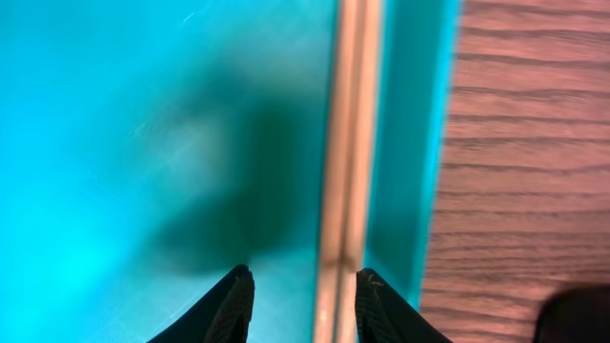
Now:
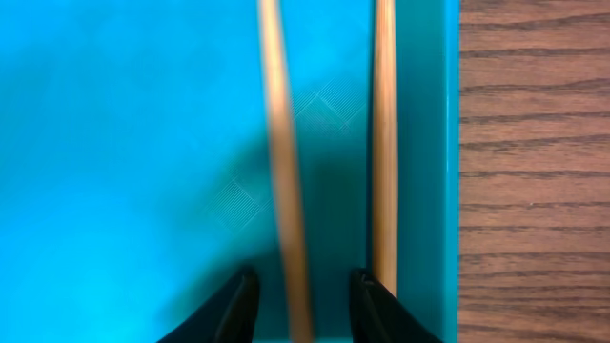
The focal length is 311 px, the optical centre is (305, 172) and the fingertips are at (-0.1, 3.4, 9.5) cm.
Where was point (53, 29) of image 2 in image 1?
out of view
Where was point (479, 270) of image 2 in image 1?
[436, 245]
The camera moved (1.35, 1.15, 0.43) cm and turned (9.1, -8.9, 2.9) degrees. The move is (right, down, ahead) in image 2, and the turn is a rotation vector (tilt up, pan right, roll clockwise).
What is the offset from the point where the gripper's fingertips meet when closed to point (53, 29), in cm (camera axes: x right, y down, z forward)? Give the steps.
In image 1: out of view, so can't triangulate
Estimated depth ~ 9.9 cm
Right of the camera = (x - centre x) * depth / focal length = (53 - 305) * 9.9 / 311 = -8.0 cm
Down from the camera = (y - centre y) * depth / focal length = (29 - 172) * 9.9 / 311 = -4.6 cm
Offset = (right, down, depth) - fingertips = (-8.0, -4.6, 9.9) - (-0.1, 3.4, 9.5) = (-7.9, -8.0, 0.4) cm
If I closed now, would that point be between the fingertips? no
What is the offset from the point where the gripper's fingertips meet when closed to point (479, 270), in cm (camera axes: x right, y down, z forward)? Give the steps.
In image 1: (436, 245)
Lens distortion: small
With the camera's turn undone = (436, 245) rotated by (-9.1, 8.9, -2.9) degrees = (512, 300)
Parallax in x = 512 - 479 = 33 px
Pixels from centre = 512 - 305 = 207 px
Depth = (focal length * move right - pixels from centre * move ahead) / parallax = (311 * 1.35 - 207 * 0.43) / 33 = (419.85 - 89.01) / 33 = 330.84 / 33 = 10.0 cm
Right of the camera = (x - centre x) * depth / focal length = (479 - 305) * 10.0 / 311 = 5.6 cm
Down from the camera = (y - centre y) * depth / focal length = (270 - 172) * 10.0 / 311 = 3.2 cm
Offset = (right, down, depth) - fingertips = (5.6, 3.2, 10.0) - (-0.1, 3.4, 9.5) = (5.7, -0.2, 0.5) cm
If I closed now, would that point be between the fingertips? no
